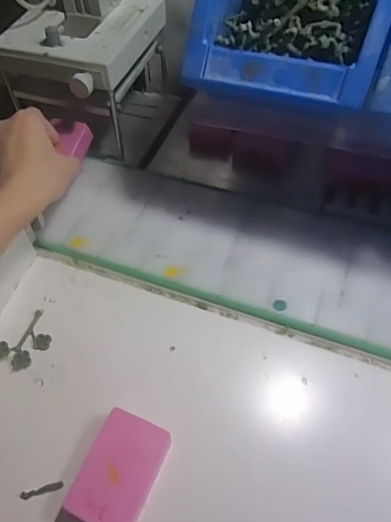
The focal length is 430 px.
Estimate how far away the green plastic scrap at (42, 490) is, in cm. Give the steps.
Edges: (20, 497), (63, 483)
True size ≈ 3.1 cm
Apparent size = √((63 − 20)² + (497 − 483)²) = 45 px
Distance from the camera = focal length × true size / apparent size = 430 × 3.1 / 45 = 29.6 cm
